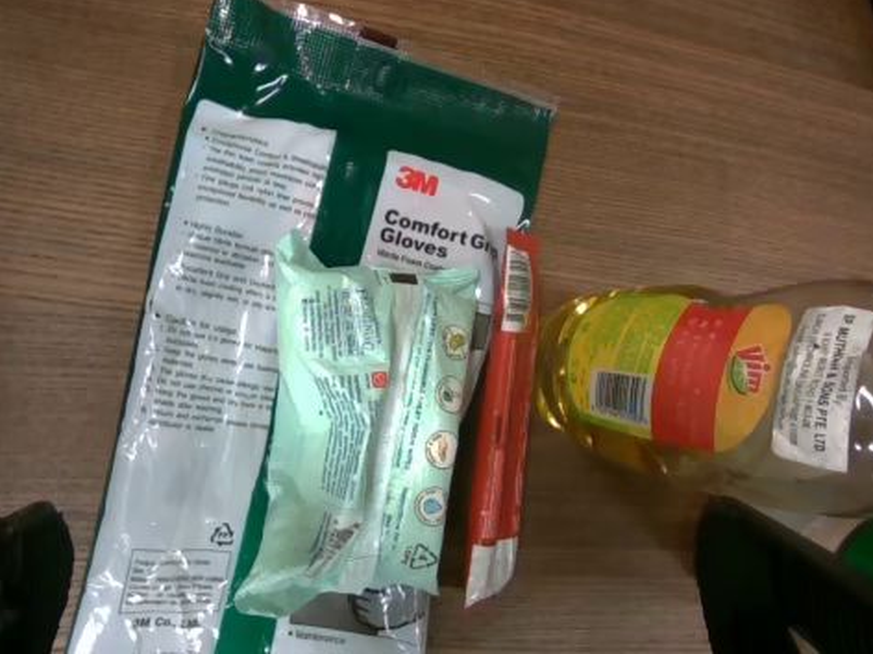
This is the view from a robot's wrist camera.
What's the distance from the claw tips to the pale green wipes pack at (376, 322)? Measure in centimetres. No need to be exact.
11 cm
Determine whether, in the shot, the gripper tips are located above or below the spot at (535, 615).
above
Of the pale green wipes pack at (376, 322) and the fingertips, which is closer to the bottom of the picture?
the fingertips
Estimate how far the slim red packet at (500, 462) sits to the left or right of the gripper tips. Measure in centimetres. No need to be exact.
4 cm right
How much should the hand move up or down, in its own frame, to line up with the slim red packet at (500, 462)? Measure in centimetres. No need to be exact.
8 cm down
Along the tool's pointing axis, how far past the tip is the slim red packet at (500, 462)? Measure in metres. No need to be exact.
0.11 m
